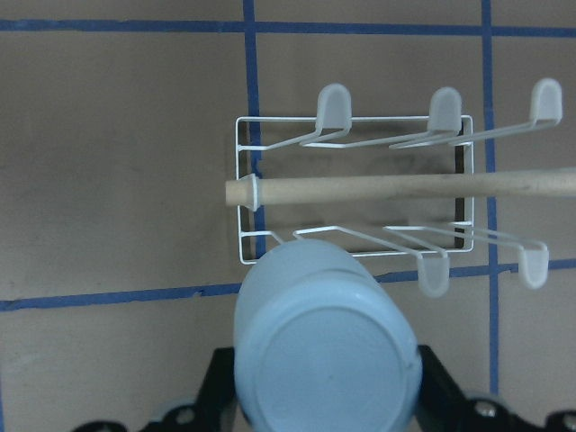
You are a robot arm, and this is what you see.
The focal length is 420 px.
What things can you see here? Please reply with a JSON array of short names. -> ["white wire rack with prongs", "wooden rod", "pale blue rounded object", "black gripper parts", "tan surface with blue lines"]
depth of the surface at 455,349 -> 17.0 inches
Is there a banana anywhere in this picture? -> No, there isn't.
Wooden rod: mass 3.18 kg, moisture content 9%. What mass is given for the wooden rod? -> 3.18 kg
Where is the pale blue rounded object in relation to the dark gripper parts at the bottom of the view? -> The pale blue object is between the dark gripper parts.
